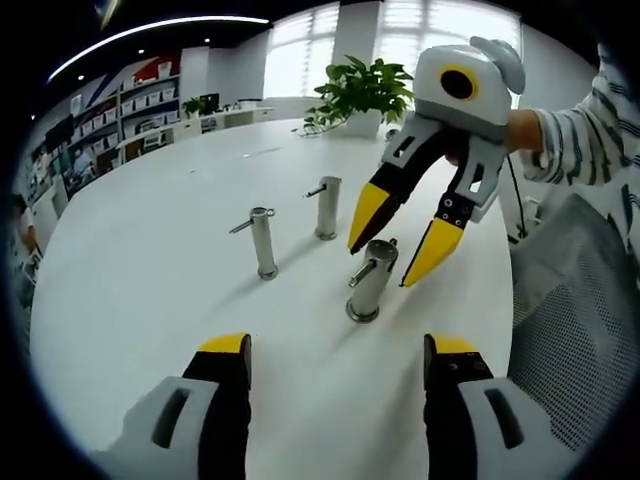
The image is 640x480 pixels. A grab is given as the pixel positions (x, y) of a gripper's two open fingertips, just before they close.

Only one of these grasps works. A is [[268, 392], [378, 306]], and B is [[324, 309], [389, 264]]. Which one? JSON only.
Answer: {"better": "B", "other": "finger_hits_object"}

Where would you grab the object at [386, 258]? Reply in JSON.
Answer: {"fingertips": [[315, 290], [406, 275]]}

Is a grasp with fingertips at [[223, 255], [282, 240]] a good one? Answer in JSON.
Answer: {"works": true}

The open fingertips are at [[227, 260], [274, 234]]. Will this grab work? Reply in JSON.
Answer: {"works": true}

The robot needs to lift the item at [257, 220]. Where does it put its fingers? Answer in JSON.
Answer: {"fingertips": [[250, 230], [283, 256]]}

